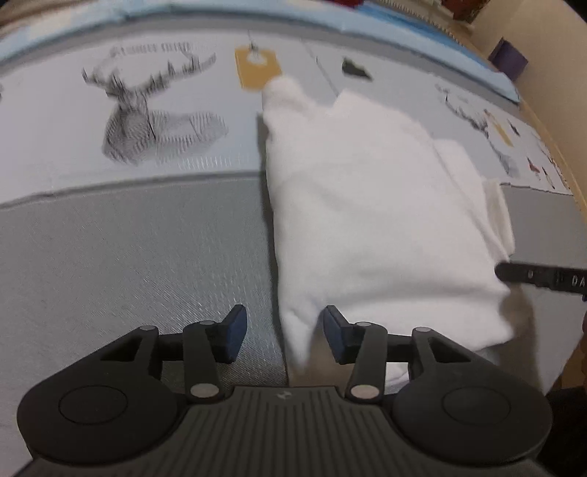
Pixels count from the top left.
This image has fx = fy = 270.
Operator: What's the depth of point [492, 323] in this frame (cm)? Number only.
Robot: 18.9
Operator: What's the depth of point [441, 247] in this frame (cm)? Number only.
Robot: 19.6
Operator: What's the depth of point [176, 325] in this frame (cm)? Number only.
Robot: 17.6
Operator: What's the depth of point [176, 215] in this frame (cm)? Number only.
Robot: 20.9
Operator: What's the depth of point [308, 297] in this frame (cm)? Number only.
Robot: 17.6
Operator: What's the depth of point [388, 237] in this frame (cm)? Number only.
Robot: 19.0
